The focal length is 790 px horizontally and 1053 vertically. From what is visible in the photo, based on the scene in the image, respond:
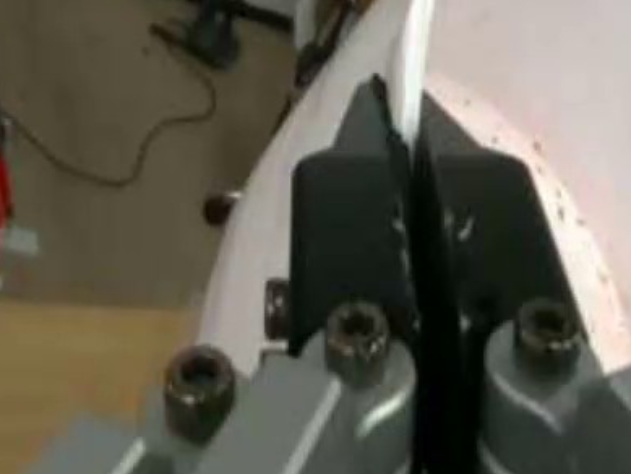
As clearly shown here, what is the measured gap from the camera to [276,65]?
10.656ft

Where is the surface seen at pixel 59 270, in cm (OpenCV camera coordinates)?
(-62.7, 5.7, 194.5)

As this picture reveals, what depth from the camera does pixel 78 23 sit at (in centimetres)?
267.9

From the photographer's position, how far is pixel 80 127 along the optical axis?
2342 millimetres

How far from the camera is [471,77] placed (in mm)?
249

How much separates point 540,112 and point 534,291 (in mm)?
167

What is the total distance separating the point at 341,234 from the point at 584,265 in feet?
0.60

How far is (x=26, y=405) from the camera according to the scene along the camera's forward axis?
0.61 m

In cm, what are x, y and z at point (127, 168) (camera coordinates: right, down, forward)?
(-55.7, -15.8, 233.7)

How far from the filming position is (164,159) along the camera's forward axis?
245.0 cm

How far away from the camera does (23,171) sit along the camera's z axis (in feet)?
6.86

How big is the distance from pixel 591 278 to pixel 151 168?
221.0 centimetres

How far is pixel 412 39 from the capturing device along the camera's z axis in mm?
137

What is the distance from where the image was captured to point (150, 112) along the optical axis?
2.56 m

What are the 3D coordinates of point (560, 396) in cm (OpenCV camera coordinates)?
(2.8, 1.3, 9.0)

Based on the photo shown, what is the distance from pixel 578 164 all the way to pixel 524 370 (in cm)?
18.7
